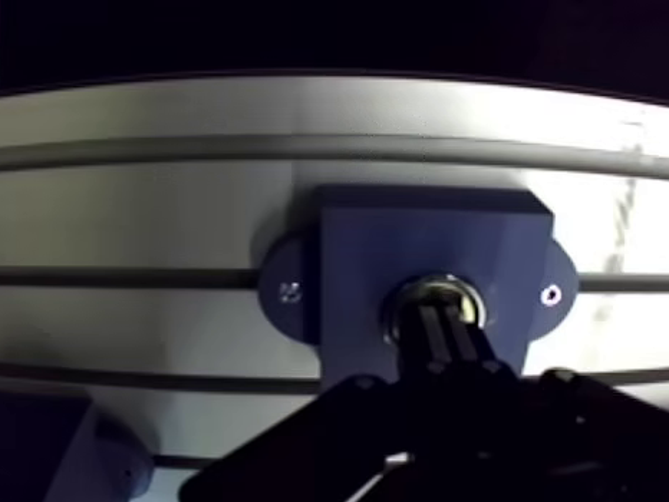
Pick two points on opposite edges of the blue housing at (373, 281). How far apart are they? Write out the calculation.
Real size ≈ 11.5 cm
Endpoints: (257, 293), (571, 263)
Size in the image = √((571 - 257)² + (293 - 263)²) = 315 px
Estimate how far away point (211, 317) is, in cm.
21.0
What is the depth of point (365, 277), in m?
0.174
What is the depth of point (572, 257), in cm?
19.9
